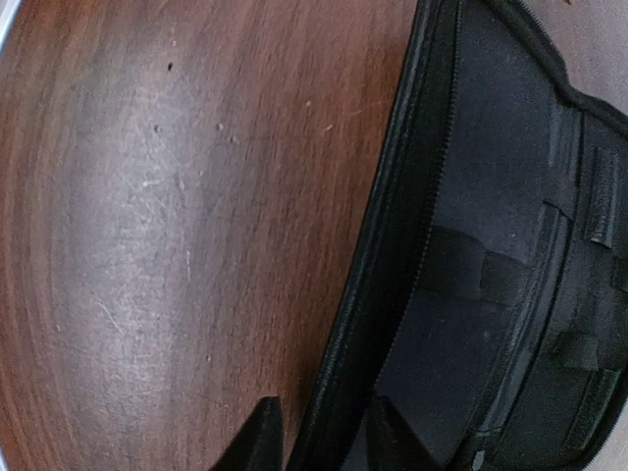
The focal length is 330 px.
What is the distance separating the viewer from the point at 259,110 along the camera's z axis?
0.378ft

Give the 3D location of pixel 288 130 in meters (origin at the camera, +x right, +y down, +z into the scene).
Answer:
(-0.011, -0.037, 0.118)

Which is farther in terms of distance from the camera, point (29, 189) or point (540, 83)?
point (540, 83)

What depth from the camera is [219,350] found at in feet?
0.385

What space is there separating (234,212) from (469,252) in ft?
0.284

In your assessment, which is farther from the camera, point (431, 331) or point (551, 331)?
point (551, 331)

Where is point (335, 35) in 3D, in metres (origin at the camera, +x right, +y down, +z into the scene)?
(0.006, -0.080, 0.118)

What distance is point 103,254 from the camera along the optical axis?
10.8 cm

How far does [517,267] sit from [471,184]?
0.143ft

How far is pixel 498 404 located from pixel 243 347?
0.397ft

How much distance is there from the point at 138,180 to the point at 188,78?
0.139 ft

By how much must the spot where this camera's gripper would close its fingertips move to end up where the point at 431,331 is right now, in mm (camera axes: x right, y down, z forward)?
(38, -20, 19)

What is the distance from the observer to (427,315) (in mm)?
110

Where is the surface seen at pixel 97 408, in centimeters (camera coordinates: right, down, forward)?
(-9.7, 7.7, 11.0)

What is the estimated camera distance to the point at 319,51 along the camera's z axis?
11.8cm

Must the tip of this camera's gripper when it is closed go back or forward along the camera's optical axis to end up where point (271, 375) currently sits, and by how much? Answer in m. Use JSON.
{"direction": "forward", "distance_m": 0.029}

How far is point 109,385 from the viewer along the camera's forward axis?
110 millimetres

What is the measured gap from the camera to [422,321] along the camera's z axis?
0.109 m

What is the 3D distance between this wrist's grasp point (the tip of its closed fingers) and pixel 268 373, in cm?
3.6

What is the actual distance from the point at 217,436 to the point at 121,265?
0.081 meters

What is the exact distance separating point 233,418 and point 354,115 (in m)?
0.131

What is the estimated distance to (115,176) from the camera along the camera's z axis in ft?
0.353

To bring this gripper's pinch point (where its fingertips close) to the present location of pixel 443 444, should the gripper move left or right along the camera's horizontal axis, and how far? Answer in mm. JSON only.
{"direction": "right", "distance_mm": 54}

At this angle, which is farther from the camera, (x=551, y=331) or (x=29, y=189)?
(x=551, y=331)

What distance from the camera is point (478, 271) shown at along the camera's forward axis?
11.5 cm
